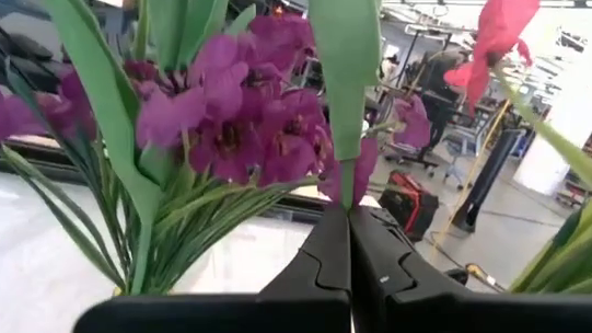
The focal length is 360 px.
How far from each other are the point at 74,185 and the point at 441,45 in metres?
3.53

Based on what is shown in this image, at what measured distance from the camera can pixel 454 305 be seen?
0.132 ft

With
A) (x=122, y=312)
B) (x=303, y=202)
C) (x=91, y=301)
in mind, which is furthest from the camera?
(x=303, y=202)

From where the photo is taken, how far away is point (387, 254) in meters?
0.07

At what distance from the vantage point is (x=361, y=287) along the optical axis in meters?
0.08

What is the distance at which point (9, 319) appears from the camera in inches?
12.21

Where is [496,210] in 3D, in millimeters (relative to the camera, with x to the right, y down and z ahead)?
(1889, 417, 3253)

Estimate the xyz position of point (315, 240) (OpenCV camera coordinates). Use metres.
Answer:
(0.005, 0.016, 0.079)

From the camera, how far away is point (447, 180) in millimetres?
3181

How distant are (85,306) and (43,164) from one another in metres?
0.27

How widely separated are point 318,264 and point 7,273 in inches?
15.99

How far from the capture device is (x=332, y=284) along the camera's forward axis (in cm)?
6.1

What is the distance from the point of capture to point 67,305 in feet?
1.11

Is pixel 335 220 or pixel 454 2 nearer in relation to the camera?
pixel 335 220

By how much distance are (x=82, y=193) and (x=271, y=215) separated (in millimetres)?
287

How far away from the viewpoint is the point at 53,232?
0.42 m

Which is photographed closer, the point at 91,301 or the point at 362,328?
the point at 362,328
